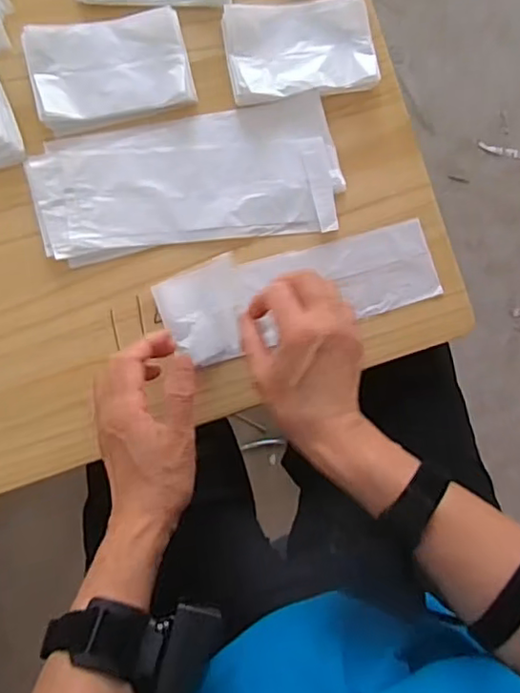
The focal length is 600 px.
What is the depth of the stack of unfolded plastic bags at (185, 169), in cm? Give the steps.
Opposite edges: (35, 215), (337, 158)
Real size ≈ 26.6 cm
Apparent size = √((337 - 35)² + (215 - 158)²) = 307 px
Distance = focal length × real size / apparent size = 600 × 26.6 / 307 = 52.0 cm
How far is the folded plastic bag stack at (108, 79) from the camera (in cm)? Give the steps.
Opposite edges: (30, 85), (186, 48)
Real size ≈ 13.6 cm
Apparent size = √((186 - 30)² + (85 - 48)²) = 160 px
Distance = focal length × real size / apparent size = 600 × 13.6 / 160 = 51.0 cm
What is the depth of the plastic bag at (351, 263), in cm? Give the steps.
Opposite edges: (164, 327), (428, 246)
Real size ≈ 24.1 cm
Apparent size = √((428 - 164)² + (327 - 246)²) = 276 px
Distance = focal length × real size / apparent size = 600 × 24.1 / 276 = 52.4 cm
